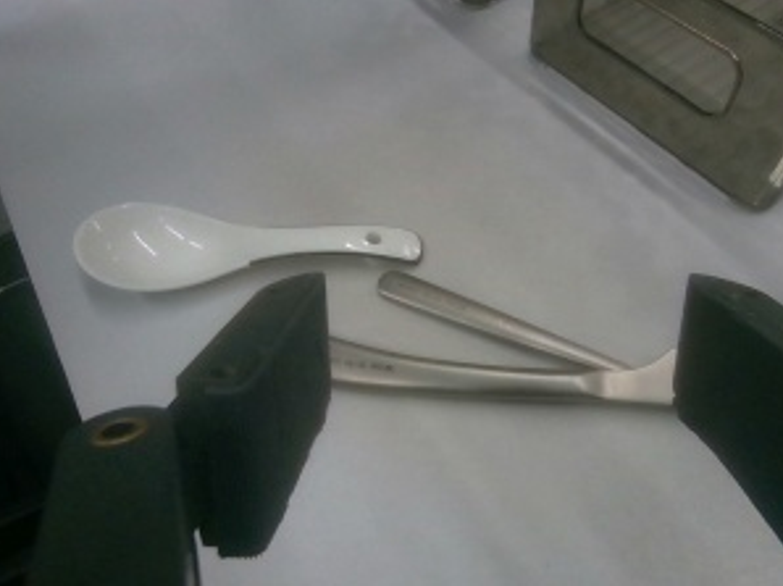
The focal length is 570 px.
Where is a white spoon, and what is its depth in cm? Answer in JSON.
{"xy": [148, 248], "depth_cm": 22.7}
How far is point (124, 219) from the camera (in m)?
0.229
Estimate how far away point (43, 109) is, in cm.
29.4
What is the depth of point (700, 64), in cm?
28.1
